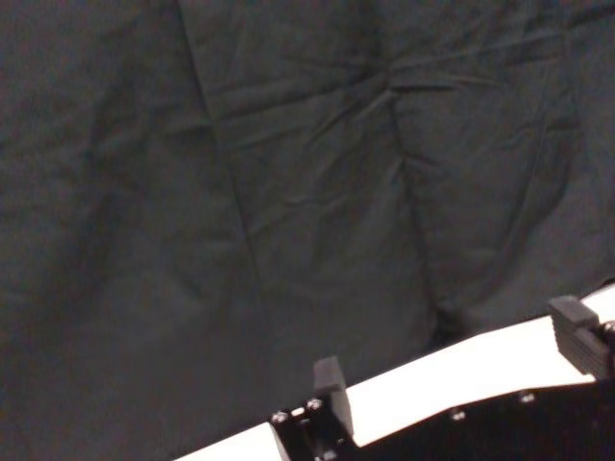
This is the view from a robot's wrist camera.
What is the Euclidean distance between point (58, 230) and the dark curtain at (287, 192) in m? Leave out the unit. 0.18
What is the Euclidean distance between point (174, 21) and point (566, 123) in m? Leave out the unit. 0.37
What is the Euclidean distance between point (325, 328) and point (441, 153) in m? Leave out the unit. 0.19
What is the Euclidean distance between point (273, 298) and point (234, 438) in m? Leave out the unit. 0.13
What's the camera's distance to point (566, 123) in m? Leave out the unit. 0.56
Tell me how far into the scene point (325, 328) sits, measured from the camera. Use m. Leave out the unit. 0.52
